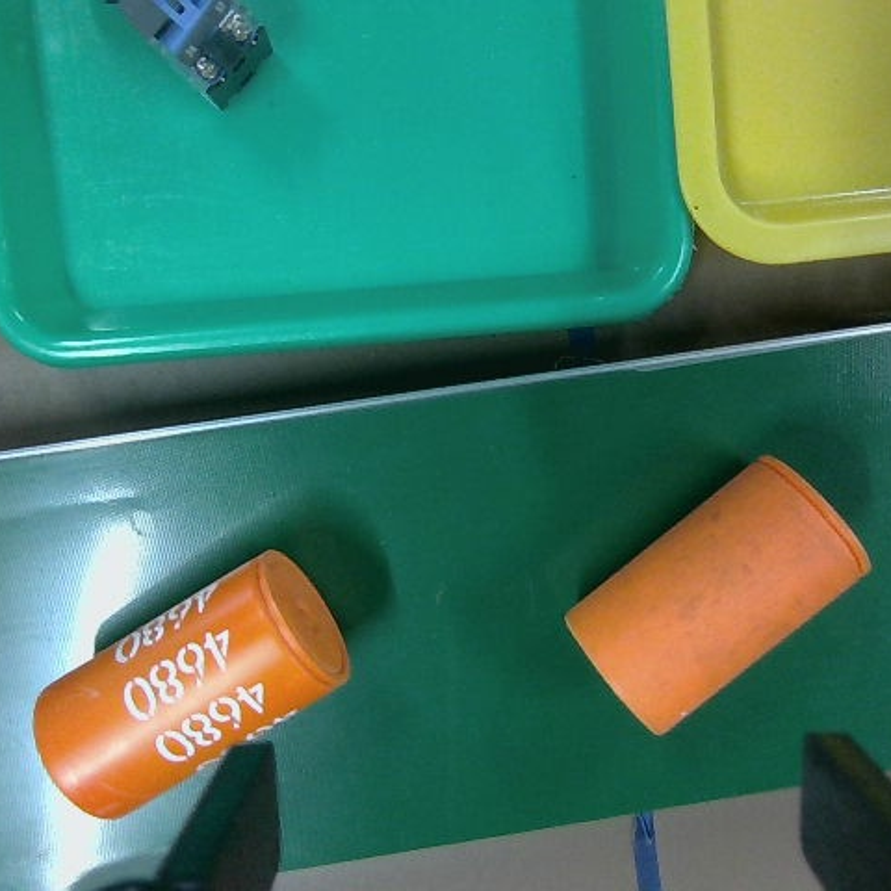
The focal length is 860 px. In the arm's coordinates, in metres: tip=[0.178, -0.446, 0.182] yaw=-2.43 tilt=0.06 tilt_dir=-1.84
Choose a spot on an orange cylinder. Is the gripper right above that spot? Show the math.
Orange cylinder: pixel (249, 650)
Going straight down, the gripper lands at: (487, 595)
Error right in the image ~ -0.070 m
Error up in the image ~ -0.004 m
Image right, in the arm's axes = (cos(yaw), sin(yaw)) = (cos(-2.43), sin(-2.43)) = (-0.757, -0.653)
Image up, in the arm's axes = (-sin(yaw), cos(yaw)) = (0.653, -0.757)
Move = error right * image right + error up * image up = -0.070 * (-0.757, -0.653) + (-0.004) * (0.653, -0.757) = (0.050, 0.049) m
Target = tip + move = (0.178, -0.446) + (0.050, 0.049) = (0.228, -0.397) m
Length of the move = sqrt(0.050**2 + 0.049**2) = 0.070 m
Lined up (within 0.02 m)? 0.070 >= 0.02, so no
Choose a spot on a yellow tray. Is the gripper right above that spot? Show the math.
Yellow tray: pixel (877, 125)
Going straight down, the gripper lands at: (487, 595)
Error right in the image ~ 0.158 m
Error up in the image ~ 0.165 m
Image right, in the arm's axes = (cos(yaw), sin(yaw)) = (cos(-2.43), sin(-2.43)) = (-0.757, -0.653)
Image up, in the arm's axes = (-sin(yaw), cos(yaw)) = (0.653, -0.757)
Move = error right * image right + error up * image up = 0.158 * (-0.757, -0.653) + 0.165 * (0.653, -0.757) = (-0.012, -0.228) m
Target = tip + move = (0.178, -0.446) + (-0.012, -0.228) = (0.166, -0.674) m
Length of the move = sqrt((-0.012)**2 + (-0.228)**2) = 0.228 m
Lined up (within 0.02 m)? 0.228 >= 0.02, so no
